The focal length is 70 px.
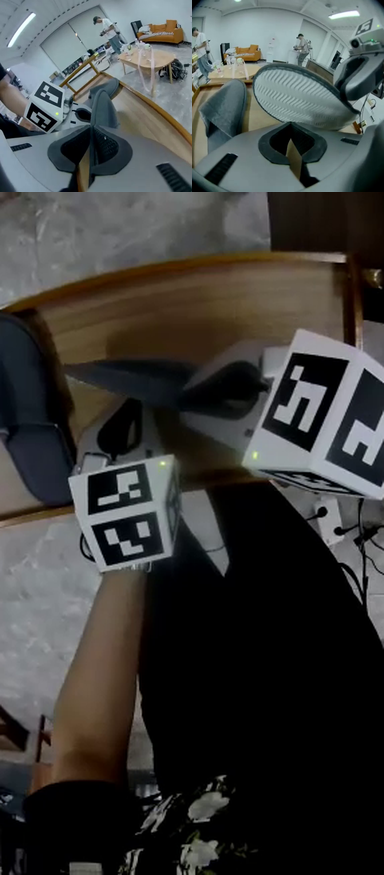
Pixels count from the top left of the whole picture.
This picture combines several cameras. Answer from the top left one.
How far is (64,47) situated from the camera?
2.589m

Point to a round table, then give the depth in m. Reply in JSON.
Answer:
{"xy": [145, 60], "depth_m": 0.648}

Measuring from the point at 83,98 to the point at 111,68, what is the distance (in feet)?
6.345

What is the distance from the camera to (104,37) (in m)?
2.624

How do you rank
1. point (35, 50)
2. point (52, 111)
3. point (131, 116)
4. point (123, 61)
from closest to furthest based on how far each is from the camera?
point (52, 111) → point (131, 116) → point (123, 61) → point (35, 50)

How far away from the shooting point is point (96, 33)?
246.3 centimetres

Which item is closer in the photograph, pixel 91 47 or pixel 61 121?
pixel 61 121

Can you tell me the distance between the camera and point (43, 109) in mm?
86

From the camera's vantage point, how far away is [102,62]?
2.347m

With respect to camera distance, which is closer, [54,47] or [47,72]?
[54,47]

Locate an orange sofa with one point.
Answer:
(163, 30)

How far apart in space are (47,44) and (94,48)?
240.4cm

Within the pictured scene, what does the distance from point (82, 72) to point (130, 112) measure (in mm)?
3382

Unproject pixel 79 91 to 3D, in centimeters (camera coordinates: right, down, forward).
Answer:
(-12.9, -3.4, 50.3)

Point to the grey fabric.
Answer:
(104, 106)

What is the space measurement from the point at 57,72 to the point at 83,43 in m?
1.932

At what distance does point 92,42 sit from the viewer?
8.877 feet

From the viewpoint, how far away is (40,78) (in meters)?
2.932

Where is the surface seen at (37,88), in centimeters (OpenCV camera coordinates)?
(-10.8, -1.3, 9.8)

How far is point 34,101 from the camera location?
7.9cm
